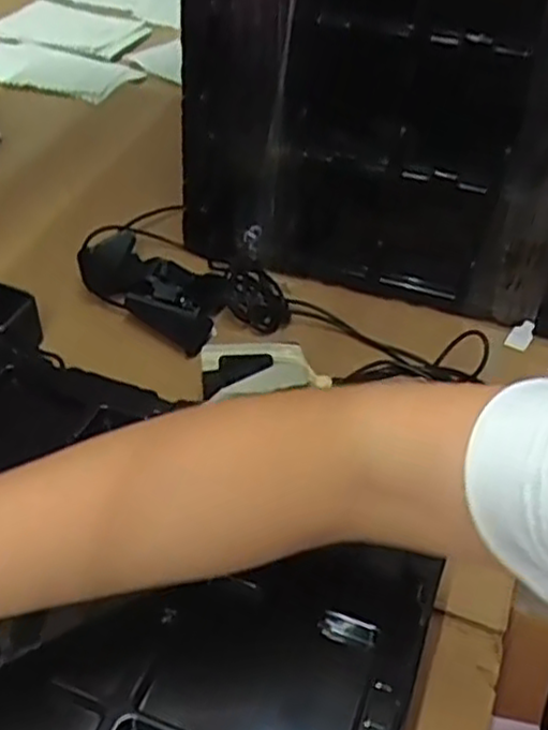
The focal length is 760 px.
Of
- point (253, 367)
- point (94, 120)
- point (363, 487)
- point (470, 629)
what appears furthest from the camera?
point (94, 120)

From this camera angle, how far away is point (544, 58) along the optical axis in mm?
531

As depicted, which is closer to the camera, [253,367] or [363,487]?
[363,487]

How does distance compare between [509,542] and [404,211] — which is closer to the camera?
[509,542]

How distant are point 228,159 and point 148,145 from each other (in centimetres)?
35.1

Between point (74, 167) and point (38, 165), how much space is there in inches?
1.82

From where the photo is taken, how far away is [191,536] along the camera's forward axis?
323mm

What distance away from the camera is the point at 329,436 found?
0.32 m

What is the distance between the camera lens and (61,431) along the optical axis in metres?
0.45

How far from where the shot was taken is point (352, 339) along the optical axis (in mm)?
664

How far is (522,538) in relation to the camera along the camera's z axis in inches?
10.83

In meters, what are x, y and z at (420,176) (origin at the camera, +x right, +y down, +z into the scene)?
(0.119, -0.153, 0.633)

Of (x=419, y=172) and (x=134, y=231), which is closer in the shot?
(x=419, y=172)

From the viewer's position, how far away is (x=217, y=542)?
0.33m

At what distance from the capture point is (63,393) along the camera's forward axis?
471 mm

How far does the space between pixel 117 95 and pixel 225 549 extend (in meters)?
0.78

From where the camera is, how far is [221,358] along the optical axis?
56.5 centimetres

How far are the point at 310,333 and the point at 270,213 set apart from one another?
11.6 centimetres

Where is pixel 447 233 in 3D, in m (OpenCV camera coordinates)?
(0.148, -0.112, 0.661)

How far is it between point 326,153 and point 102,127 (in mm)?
431

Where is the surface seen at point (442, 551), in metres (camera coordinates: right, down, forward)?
(0.071, 0.079, 0.320)

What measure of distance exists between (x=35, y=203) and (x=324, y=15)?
21.68 inches

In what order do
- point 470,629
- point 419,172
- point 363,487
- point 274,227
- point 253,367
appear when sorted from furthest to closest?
point 274,227 > point 419,172 > point 253,367 > point 470,629 > point 363,487
